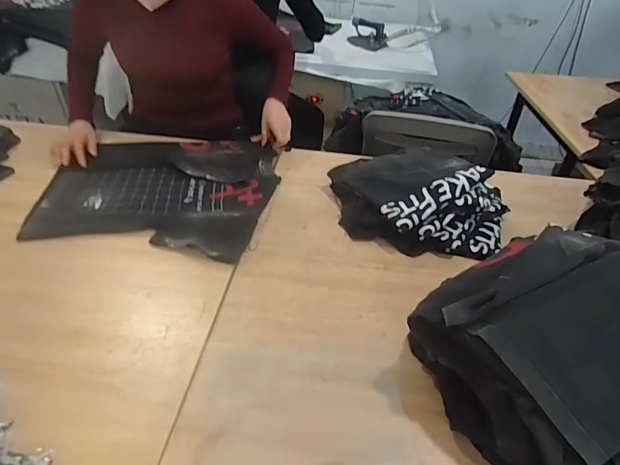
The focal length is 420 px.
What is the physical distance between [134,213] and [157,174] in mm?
157

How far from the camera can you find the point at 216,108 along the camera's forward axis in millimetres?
1256

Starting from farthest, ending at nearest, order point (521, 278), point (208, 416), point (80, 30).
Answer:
point (80, 30) > point (208, 416) > point (521, 278)

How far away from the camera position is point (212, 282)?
0.815 meters

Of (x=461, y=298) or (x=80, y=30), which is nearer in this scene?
(x=461, y=298)

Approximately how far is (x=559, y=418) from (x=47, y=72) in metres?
2.253

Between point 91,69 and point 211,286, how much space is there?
0.765 metres

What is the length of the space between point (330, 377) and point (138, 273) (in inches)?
16.90

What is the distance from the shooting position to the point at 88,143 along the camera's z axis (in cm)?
111.8

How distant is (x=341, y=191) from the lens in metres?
1.011

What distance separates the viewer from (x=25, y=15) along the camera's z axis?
1.740m

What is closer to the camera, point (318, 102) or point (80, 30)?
point (80, 30)

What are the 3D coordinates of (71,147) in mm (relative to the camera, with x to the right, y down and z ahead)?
(-580, -205, 1099)

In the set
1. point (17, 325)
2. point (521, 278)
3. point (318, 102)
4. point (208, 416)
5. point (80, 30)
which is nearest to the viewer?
point (521, 278)

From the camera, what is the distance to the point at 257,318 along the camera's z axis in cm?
74.8

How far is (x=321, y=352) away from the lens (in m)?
0.691

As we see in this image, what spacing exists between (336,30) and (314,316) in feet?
5.655

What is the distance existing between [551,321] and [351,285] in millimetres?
389

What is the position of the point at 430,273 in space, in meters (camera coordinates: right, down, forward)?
(0.245, 0.084, 0.838)

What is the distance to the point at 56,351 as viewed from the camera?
688mm

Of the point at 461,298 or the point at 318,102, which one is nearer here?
the point at 461,298

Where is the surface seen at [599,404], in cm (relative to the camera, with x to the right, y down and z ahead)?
(33.8, 20.1, 46.1)

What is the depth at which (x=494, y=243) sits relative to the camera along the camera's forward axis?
88.1 centimetres
